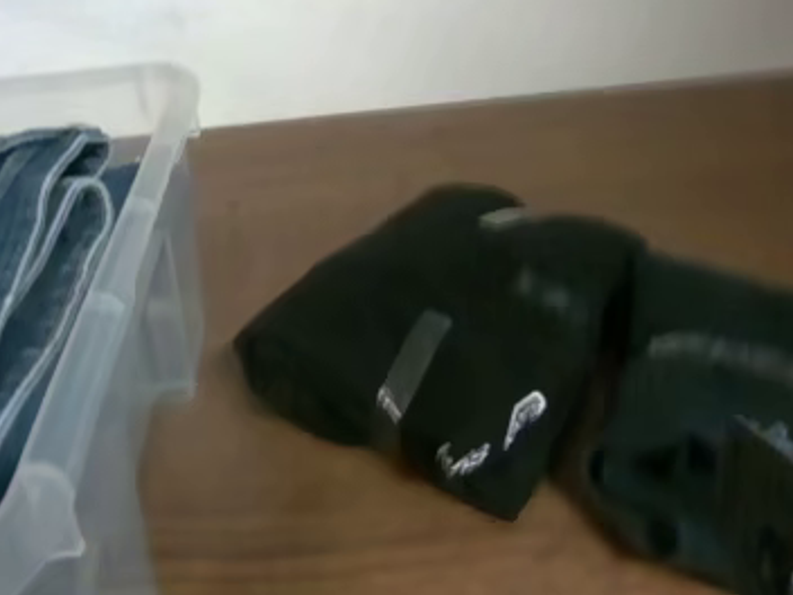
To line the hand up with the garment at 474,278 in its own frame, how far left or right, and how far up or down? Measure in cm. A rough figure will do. right 7, down 9
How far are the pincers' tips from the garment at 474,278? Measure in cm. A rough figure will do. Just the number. 24
